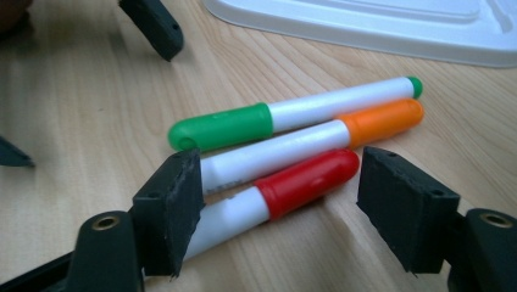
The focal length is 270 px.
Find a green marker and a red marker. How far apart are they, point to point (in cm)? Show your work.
Green marker: pixel (224, 128), depth ≈ 11.8 cm
Red marker: pixel (305, 179), depth ≈ 10.7 cm
Offset across the image ≈ 4.0 cm
Depth offset = 11.8 - 10.7 = 1.1 cm
Straight-line distance = √(offset across the image² + depth offset²) = √(4.0² + 1.1²) = 4.1 cm
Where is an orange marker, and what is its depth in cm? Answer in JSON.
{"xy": [379, 118], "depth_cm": 12.7}
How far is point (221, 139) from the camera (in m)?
0.118
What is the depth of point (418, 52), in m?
0.173
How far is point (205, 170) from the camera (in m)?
0.108
